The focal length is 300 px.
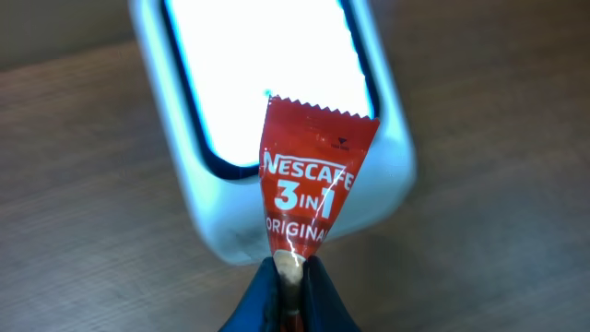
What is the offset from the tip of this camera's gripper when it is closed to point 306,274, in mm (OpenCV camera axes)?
(4, -4, -12)

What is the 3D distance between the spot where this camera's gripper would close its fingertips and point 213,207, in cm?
4.1

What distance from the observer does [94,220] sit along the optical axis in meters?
0.171

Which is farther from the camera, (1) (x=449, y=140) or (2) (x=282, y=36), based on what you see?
(1) (x=449, y=140)

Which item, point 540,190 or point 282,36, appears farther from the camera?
point 540,190

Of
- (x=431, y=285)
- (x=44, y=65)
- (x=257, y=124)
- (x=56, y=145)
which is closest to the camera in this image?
(x=257, y=124)

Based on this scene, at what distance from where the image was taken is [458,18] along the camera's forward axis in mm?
230

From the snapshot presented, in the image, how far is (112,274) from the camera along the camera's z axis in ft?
0.529

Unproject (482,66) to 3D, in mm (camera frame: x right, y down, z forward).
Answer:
(135, -72, 214)

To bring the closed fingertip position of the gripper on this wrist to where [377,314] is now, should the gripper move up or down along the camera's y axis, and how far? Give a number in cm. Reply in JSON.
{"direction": "down", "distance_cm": 4.4}

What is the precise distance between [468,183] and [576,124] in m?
0.093

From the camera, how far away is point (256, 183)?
113mm

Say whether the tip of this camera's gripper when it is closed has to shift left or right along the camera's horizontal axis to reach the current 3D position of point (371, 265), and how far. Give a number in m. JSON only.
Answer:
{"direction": "right", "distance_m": 0.043}

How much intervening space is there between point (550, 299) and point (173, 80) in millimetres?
217

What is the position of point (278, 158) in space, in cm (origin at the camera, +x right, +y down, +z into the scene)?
(-0.5, -0.3, 9.5)

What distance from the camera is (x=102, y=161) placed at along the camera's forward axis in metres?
0.184

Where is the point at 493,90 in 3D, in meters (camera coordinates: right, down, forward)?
(0.138, -0.053, 0.207)

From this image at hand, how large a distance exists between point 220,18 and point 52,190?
15.0 centimetres

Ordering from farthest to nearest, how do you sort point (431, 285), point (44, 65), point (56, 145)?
point (44, 65) > point (56, 145) > point (431, 285)

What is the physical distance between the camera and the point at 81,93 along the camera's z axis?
20.2 centimetres

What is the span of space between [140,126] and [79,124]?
0.133 feet

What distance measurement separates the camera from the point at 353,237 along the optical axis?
0.557ft

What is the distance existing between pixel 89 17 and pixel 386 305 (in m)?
0.280

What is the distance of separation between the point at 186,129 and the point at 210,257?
8.1 centimetres

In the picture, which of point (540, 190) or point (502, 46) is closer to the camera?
point (540, 190)

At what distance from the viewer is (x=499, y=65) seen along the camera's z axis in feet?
0.706

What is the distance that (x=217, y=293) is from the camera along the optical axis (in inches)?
6.24
